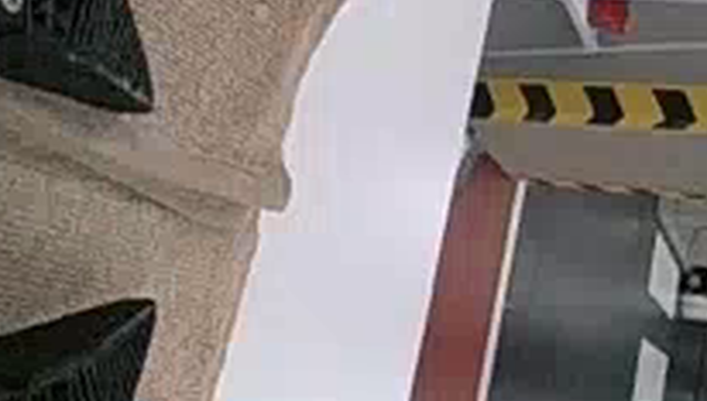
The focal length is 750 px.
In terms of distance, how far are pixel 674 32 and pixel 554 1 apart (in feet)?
1.160

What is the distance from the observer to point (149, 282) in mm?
237

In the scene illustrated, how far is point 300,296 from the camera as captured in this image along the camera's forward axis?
30.6cm

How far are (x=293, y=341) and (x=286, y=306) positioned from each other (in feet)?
0.052

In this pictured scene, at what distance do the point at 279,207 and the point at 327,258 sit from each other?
59 mm

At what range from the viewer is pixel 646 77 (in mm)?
1949

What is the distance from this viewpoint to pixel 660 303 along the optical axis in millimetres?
6838

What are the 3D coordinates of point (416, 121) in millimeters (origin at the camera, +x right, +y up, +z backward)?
(33, 40, -374)

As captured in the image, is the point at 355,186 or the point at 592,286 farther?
the point at 592,286

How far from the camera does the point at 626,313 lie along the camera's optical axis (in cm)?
540.4

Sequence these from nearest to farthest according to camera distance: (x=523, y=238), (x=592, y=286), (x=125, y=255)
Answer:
(x=125, y=255) < (x=523, y=238) < (x=592, y=286)

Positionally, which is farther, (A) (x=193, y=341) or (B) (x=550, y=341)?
(B) (x=550, y=341)

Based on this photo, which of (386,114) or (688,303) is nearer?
(386,114)

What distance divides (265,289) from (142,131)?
0.088 m

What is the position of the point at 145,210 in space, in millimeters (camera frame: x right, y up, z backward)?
(-63, -3, -233)

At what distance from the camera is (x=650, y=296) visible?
6.261 meters

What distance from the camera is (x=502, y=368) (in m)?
3.161

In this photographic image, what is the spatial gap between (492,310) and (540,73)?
1.203 m

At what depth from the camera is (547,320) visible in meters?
3.659

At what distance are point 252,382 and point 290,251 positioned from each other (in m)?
0.051

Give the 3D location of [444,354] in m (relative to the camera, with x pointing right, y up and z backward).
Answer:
(0.329, -0.553, -2.648)

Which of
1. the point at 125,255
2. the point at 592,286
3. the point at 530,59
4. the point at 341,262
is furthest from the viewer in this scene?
the point at 592,286

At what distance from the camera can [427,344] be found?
2536 millimetres
